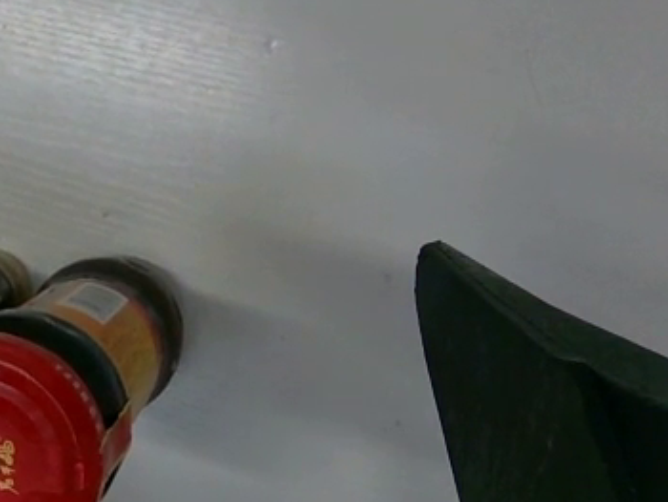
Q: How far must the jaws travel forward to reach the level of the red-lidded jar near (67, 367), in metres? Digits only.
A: 0.005
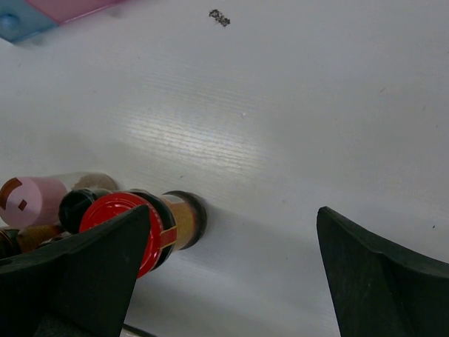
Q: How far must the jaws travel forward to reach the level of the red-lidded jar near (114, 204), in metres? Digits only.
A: 0.040
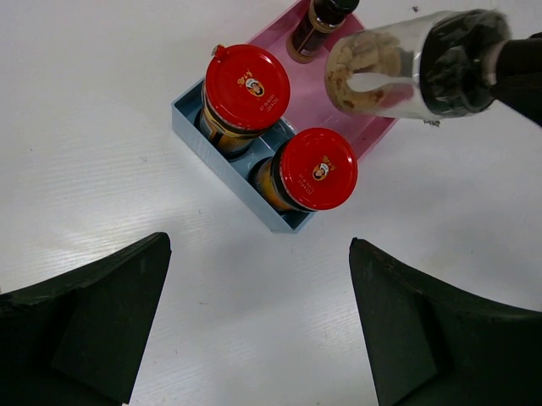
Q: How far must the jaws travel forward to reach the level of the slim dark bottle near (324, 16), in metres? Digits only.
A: 0.274
